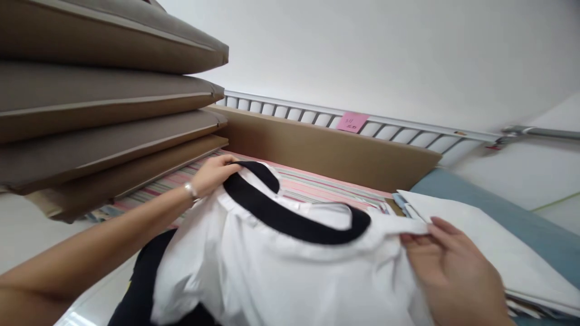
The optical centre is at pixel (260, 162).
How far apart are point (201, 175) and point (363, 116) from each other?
1017mm

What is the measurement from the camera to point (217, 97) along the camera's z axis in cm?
69.2

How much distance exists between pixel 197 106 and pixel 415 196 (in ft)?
3.24

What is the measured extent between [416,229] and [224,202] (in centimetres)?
28.8

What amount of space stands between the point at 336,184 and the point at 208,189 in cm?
80.3

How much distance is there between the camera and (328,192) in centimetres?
71.9

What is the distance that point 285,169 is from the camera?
3.002 ft

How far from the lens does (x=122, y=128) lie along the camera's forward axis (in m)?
0.50

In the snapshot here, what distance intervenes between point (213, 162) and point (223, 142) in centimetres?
70.8

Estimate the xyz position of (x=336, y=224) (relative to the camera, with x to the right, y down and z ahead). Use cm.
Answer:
(11.5, 12.5, 21.4)

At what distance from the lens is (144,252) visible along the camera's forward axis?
1.267 feet

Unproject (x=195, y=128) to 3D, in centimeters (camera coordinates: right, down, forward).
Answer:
(-32.0, -21.7, 69.3)

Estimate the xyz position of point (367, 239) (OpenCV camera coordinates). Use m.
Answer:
(0.147, 0.141, 0.195)

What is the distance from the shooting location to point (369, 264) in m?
0.20

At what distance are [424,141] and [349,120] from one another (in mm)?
472

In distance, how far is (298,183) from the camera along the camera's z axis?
0.74 m

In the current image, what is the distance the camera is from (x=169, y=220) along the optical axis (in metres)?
0.21

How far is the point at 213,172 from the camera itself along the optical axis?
234 mm
